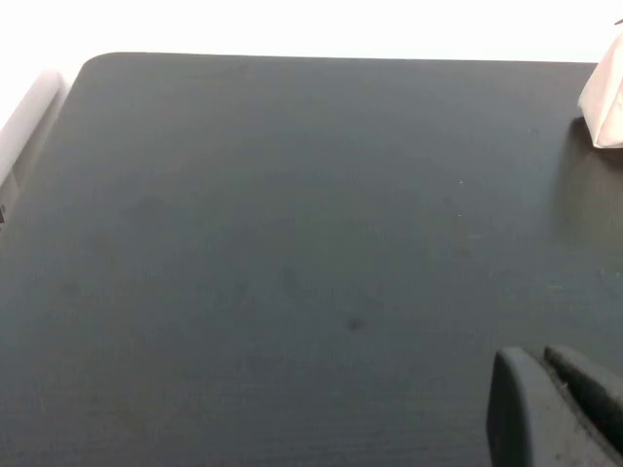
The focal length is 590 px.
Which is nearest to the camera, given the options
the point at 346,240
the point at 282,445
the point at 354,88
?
the point at 282,445

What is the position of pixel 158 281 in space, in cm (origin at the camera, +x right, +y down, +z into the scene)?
(-8.5, 2.3, 33.5)

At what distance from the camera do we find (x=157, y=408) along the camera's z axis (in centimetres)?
27.5

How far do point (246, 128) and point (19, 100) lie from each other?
199 millimetres

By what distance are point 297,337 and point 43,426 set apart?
0.412 feet

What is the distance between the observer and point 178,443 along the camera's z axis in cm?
26.2

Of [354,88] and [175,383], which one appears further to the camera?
[354,88]

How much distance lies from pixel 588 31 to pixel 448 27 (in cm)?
13.9

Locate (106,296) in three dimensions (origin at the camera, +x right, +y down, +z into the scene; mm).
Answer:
(-111, 30, 325)

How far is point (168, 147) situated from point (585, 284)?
11.71 inches

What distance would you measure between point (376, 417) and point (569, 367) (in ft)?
0.613

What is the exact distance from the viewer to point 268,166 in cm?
42.6

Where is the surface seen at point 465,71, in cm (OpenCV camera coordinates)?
(14.8, -16.0, 55.6)

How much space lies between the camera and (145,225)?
37.1cm

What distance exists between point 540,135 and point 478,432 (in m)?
0.287

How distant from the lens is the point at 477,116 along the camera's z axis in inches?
19.41

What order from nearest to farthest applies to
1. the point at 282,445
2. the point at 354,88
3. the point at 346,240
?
the point at 282,445 → the point at 346,240 → the point at 354,88

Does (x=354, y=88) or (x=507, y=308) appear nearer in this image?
(x=507, y=308)

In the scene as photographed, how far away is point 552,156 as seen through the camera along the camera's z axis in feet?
1.487

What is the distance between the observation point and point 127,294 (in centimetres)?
32.7

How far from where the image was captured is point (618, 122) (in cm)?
45.1

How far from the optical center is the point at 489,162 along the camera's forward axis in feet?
1.450
